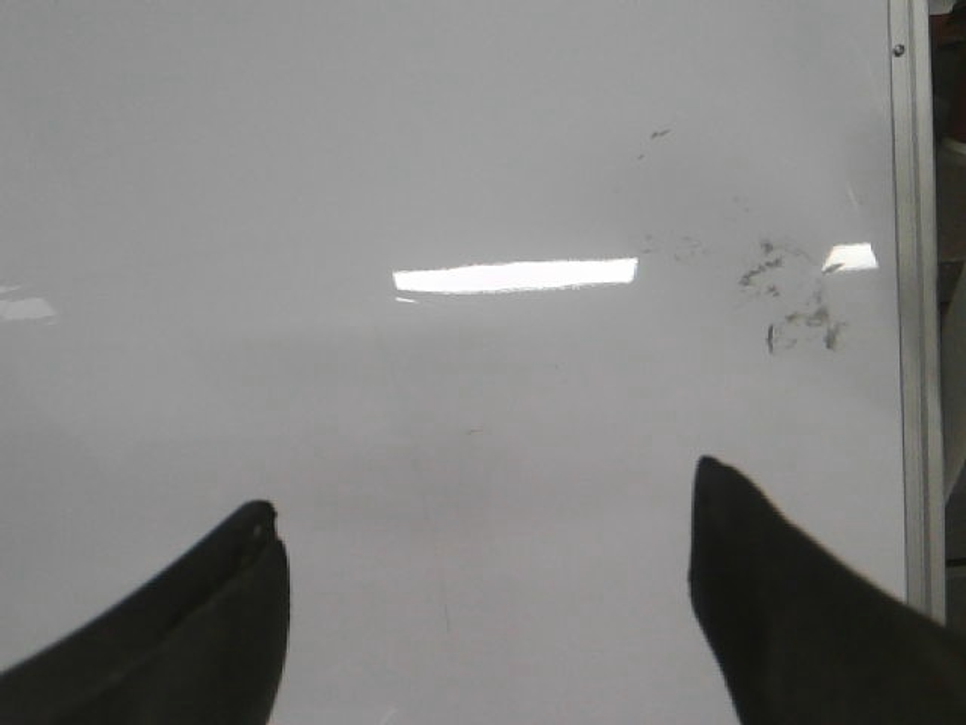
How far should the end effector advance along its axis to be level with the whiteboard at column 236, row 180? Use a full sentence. Looking down the gripper's axis, the fingertips are behind the whiteboard at column 236, row 180 by 288 millimetres.
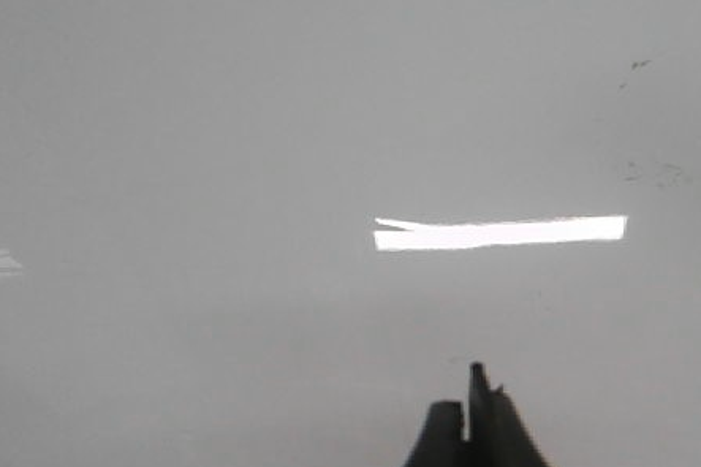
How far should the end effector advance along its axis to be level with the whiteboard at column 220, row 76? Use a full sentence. Looking down the gripper's axis, the fingertips are behind the whiteboard at column 220, row 76 by 309 millimetres.
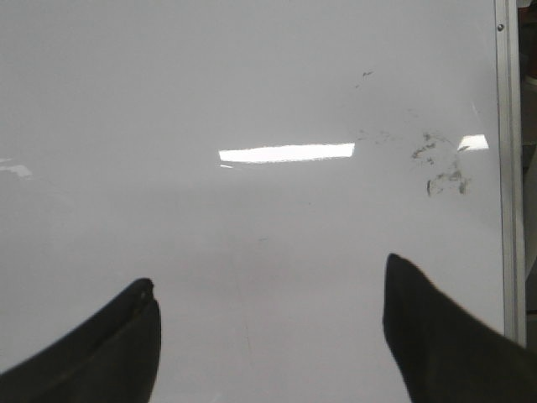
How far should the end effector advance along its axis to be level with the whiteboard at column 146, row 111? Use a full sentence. Looking down the gripper's axis, the fingertips are behind the whiteboard at column 146, row 111 by 285 millimetres.
